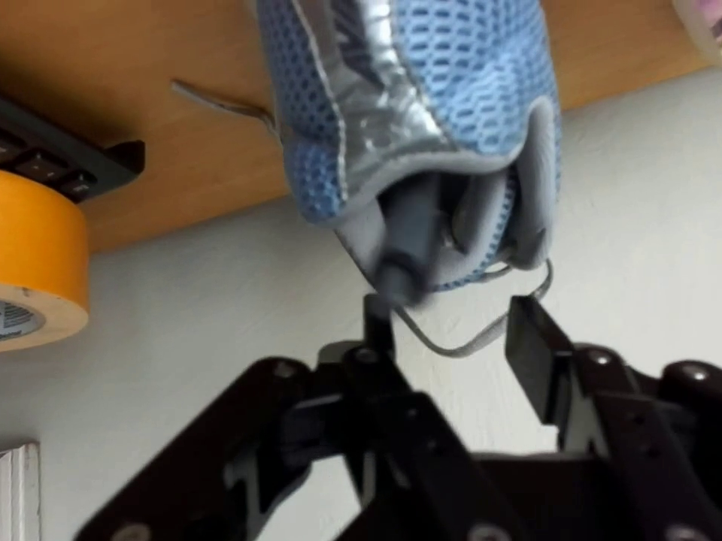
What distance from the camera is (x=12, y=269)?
0.208 m

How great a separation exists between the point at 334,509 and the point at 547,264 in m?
0.207

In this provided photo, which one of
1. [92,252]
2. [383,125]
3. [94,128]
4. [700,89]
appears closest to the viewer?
[383,125]

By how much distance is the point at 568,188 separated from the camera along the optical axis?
34.9 centimetres

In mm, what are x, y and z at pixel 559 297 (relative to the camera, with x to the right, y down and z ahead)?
(121, 16, 340)

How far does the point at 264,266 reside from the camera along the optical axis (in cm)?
39.1

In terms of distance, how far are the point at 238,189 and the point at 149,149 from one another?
0.070m

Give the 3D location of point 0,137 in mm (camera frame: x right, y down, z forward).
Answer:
(-133, -49, 200)

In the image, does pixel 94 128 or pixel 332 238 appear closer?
pixel 94 128

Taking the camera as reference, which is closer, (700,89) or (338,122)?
(338,122)

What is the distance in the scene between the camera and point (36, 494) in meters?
0.398

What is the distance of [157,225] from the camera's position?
35.9 cm

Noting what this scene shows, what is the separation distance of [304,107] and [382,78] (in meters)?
0.021

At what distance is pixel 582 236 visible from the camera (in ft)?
1.124

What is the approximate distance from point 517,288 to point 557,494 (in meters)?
0.270

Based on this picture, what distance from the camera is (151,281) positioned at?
0.412m

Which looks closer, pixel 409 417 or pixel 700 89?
pixel 409 417

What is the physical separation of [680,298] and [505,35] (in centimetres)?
26.4

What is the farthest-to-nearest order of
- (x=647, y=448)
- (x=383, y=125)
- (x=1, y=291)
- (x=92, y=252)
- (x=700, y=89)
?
1. (x=92, y=252)
2. (x=700, y=89)
3. (x=1, y=291)
4. (x=383, y=125)
5. (x=647, y=448)

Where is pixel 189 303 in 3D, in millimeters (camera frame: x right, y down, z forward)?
(-126, 25, 401)

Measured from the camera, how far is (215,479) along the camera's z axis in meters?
0.087

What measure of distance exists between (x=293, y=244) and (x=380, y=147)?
0.282 m

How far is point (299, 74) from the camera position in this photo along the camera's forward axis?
117 millimetres
